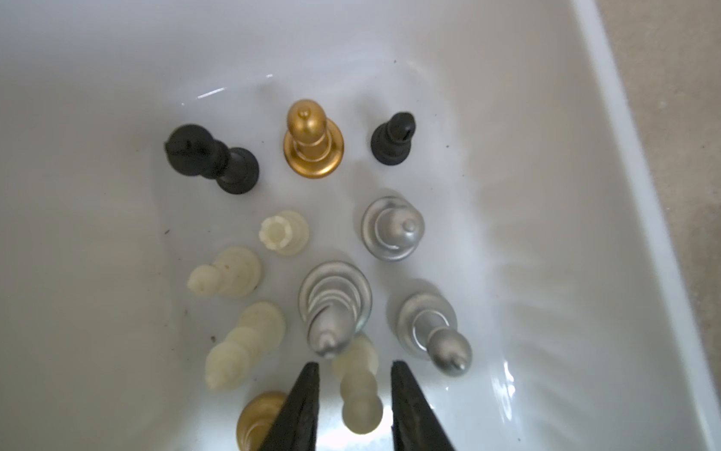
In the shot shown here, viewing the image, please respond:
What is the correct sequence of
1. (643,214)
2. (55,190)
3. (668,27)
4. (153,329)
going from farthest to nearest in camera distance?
(668,27)
(153,329)
(55,190)
(643,214)

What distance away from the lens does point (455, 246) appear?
12.9 cm

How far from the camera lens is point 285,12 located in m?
0.102

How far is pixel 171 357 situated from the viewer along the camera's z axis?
0.383 feet

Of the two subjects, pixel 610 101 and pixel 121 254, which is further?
pixel 121 254

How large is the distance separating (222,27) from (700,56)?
223 mm

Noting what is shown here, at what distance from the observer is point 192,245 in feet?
0.404

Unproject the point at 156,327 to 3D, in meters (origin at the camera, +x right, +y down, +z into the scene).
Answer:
(-0.080, 0.037, 0.113)

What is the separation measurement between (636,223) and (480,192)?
0.059 metres

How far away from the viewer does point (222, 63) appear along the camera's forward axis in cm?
11.5

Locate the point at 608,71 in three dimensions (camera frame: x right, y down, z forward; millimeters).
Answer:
(59, -34, 68)

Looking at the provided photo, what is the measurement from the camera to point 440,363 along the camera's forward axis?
3.63 inches

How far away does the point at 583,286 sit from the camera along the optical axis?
0.089m

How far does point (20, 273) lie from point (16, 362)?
2.1cm

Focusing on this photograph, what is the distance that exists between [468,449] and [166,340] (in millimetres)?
133

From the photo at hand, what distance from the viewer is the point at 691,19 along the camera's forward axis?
14.2 centimetres

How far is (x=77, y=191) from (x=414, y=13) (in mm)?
132

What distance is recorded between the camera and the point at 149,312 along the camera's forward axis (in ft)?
0.367

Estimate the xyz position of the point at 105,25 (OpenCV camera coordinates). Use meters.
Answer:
(-0.077, -0.056, 0.084)

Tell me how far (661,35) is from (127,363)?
0.268 m

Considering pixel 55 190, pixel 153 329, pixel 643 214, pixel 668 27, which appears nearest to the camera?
pixel 643 214

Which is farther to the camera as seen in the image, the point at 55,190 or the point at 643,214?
the point at 55,190
